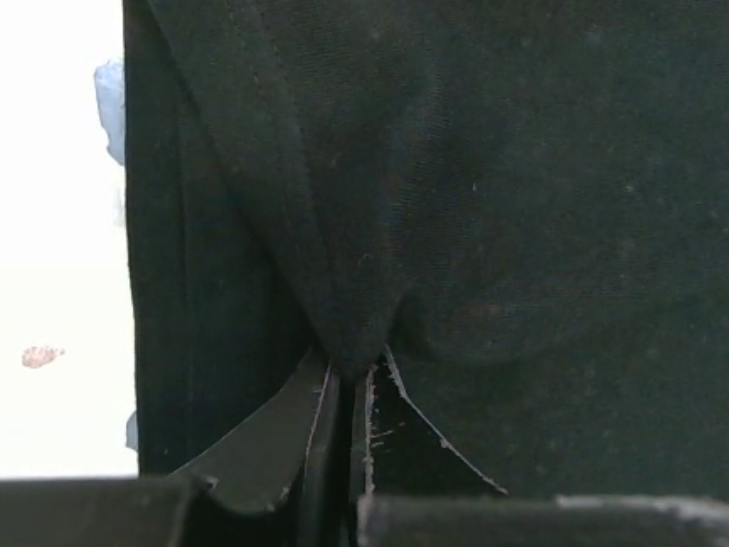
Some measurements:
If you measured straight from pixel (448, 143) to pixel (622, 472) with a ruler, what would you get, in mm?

104

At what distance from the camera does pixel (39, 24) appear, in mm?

131

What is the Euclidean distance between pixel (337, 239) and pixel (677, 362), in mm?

102

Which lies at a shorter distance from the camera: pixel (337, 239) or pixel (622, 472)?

pixel (337, 239)

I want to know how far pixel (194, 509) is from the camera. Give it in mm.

38

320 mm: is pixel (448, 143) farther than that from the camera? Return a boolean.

false

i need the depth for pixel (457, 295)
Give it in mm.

159

